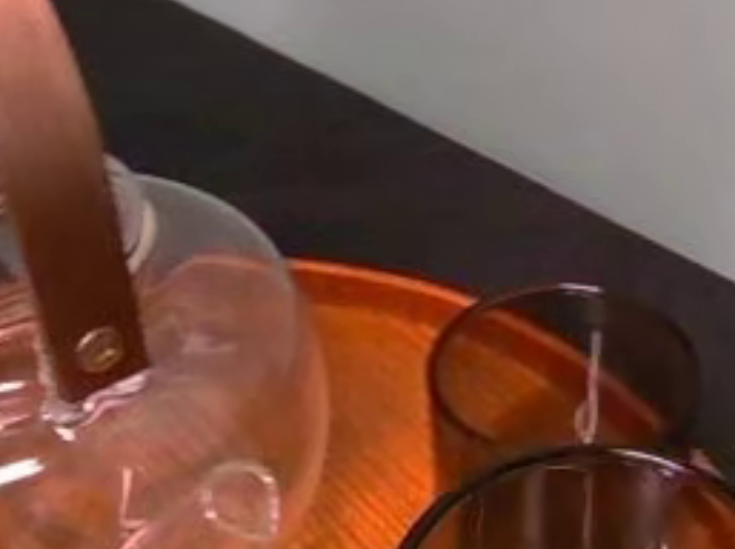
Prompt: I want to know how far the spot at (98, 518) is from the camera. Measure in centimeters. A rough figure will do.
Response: 25 cm

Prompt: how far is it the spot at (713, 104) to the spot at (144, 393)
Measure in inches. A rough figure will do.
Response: 10 in

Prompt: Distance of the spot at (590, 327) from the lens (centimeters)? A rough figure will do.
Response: 29 cm

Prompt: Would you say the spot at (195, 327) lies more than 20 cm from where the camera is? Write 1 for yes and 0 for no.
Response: 1

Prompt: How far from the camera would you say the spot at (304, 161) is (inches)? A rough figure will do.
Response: 20 in

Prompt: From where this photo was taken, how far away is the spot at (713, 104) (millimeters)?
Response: 397 mm

